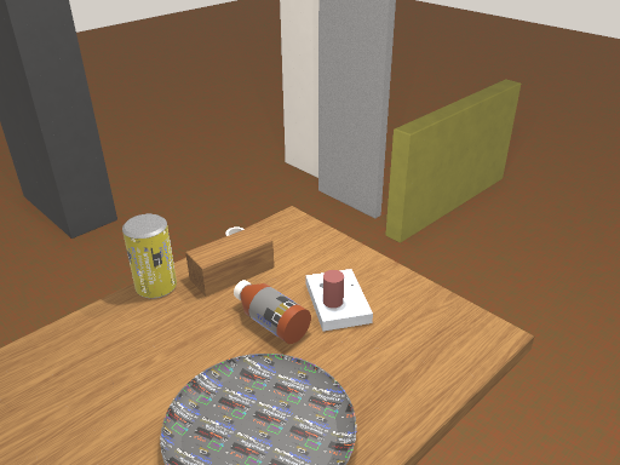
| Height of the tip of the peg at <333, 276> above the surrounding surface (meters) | 0.05 |
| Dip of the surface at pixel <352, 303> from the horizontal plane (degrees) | 0 |
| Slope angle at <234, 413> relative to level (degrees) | 0 |
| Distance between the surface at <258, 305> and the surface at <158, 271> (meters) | 0.18 |
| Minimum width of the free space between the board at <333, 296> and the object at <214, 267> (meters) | 0.07 |
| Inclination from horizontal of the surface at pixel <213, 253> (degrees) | 0 |
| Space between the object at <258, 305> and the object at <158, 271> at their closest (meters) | 0.11 |
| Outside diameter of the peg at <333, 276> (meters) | 0.03 |
